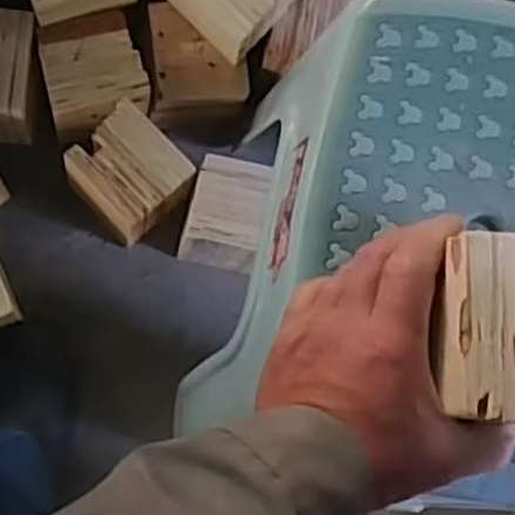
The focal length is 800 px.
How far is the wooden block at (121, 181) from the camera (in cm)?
74.3
